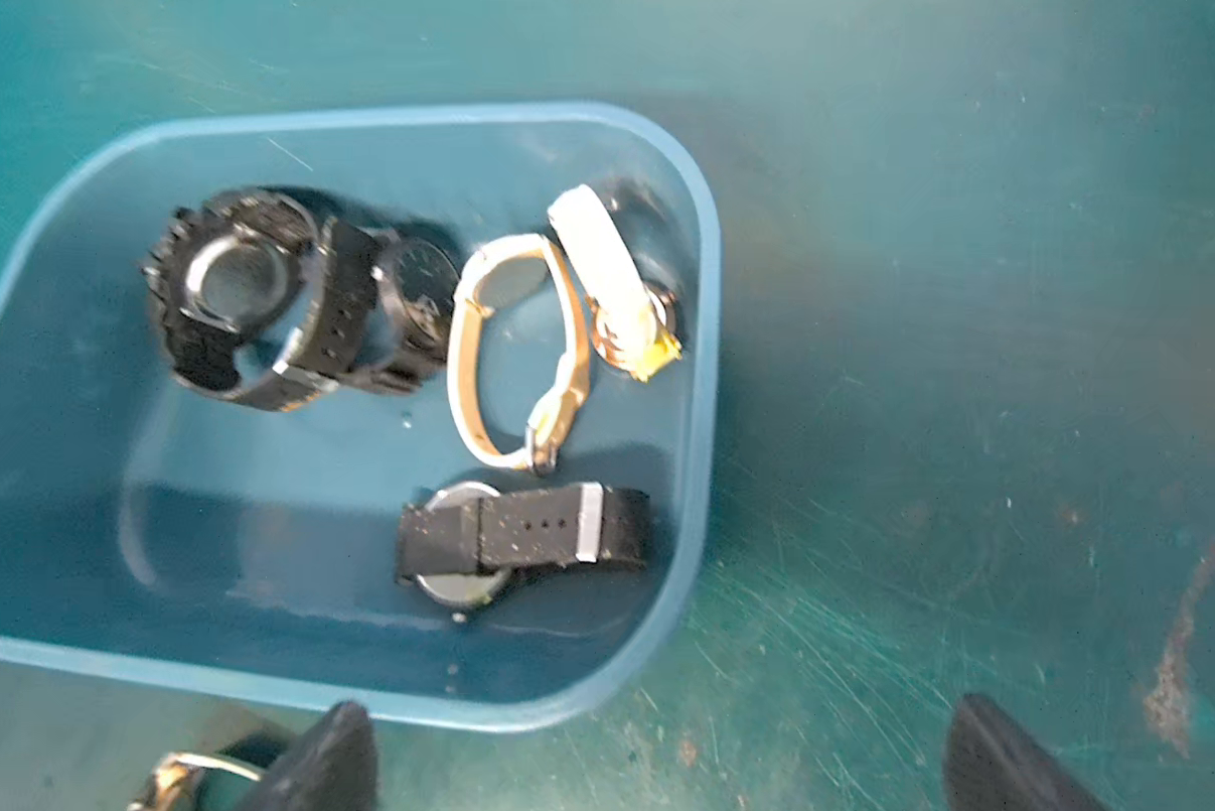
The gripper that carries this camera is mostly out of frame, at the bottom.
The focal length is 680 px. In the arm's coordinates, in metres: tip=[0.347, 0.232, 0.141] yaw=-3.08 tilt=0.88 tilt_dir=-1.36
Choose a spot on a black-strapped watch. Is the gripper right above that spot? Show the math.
Black-strapped watch: at (478, 535)
Where the gripper would land: (713, 722)
Gap right in the image ≈ -0.073 m
Gap up in the image ≈ 0.052 m
Image right, in the arm's axes = (cos(yaw), sin(yaw)) = (cos(-3.08), sin(-3.08)) = (-0.998, -0.062)
Image up, in the arm's axes = (-sin(yaw), cos(yaw)) = (0.062, -0.998)
Move = gap right · image right + gap up · image up = -0.073 · (-0.998, -0.062) + 0.052 · (0.062, -0.998) = (0.076, -0.047) m
Goal = tip + move = (0.347, 0.232) + (0.076, -0.047) = (0.423, 0.185) m
Length of the move = √(0.076² + (-0.047)²) = 0.089 m
Lined up (within 0.02 m)? 0.089 ≥ 0.02, so no
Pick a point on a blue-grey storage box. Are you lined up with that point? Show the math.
Blue-grey storage box: at (150, 535)
Where the gripper would land: (713, 722)
Gap right in the image ≈ -0.212 m
Gap up in the image ≈ 0.056 m
Image right, in the arm's axes = (cos(yaw), sin(yaw)) = (cos(-3.08), sin(-3.08)) = (-0.998, -0.062)
Image up, in the arm's axes = (-sin(yaw), cos(yaw)) = (0.062, -0.998)
Move = gap right · image right + gap up · image up = -0.212 · (-0.998, -0.062) + 0.056 · (0.062, -0.998) = (0.215, -0.043) m
Goal = tip + move = (0.347, 0.232) + (0.215, -0.043) = (0.562, 0.189) m
Length of the move = √(0.215² + (-0.043)²) = 0.219 m
Lined up (within 0.02 m)? 0.219 ≥ 0.02, so no
